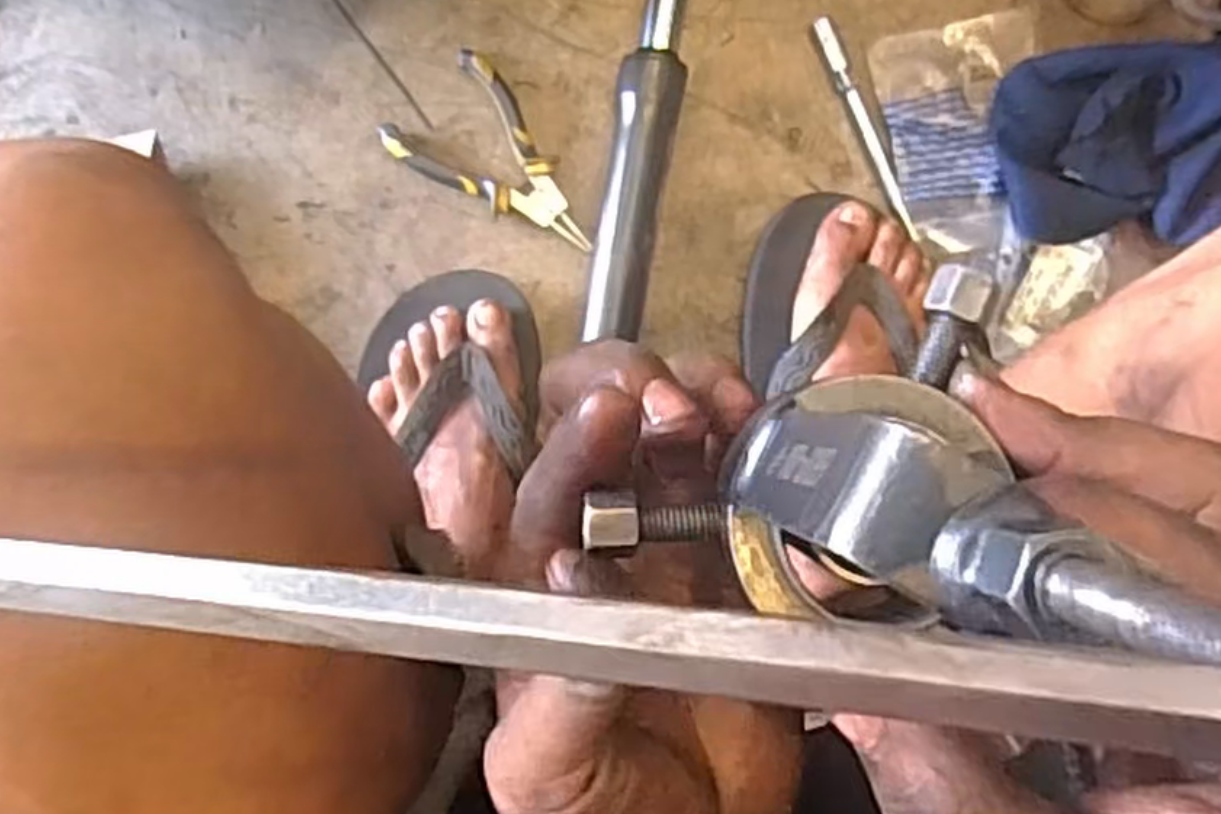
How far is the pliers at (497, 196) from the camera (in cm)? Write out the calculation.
Edge pixels: (378, 128), (589, 250)
True span across the view ≈ 15.1 cm
Apparent span = √((589 − 378)² + (250 − 128)²) = 244 px
Focal length ≈ 1030 px
Distance = focal length × true span / apparent span = 1030 × 15.1 / 244 = 63.7 cm
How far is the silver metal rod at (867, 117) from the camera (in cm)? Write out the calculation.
Edge pixels: (817, 16), (916, 240)
True span across the view ≈ 15.2 cm
Apparent span = √((916 − 817)² + (240 − 16)²) = 245 px
Distance = focal length × true span / apparent span = 1030 × 15.2 / 245 = 63.9 cm
